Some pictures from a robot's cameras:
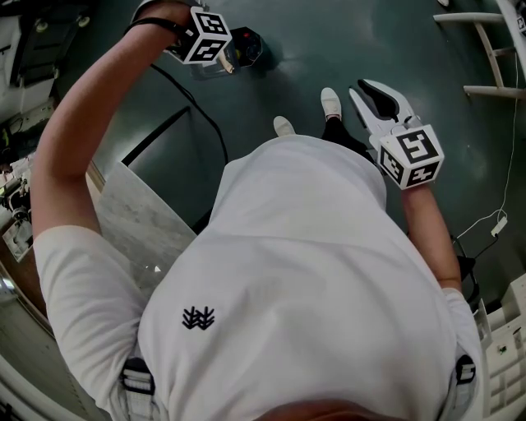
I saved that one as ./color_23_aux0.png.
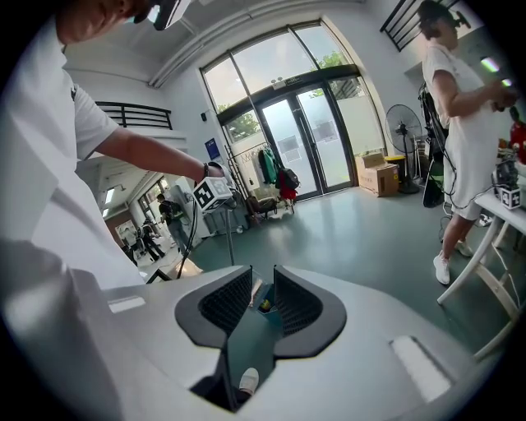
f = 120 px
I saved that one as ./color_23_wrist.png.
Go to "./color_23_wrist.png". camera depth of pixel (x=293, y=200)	3.02 metres
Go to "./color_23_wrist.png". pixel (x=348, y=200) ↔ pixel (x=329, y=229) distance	0.92 metres
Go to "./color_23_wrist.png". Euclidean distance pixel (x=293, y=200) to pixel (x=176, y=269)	3.13 metres
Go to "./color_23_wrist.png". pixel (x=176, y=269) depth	2.19 metres
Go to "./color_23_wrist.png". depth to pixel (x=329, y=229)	1.56 metres
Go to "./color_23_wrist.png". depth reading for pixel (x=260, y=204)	2.91 metres
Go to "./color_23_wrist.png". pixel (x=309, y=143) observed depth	2.45 metres
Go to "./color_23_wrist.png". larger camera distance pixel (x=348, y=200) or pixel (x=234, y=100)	pixel (x=234, y=100)
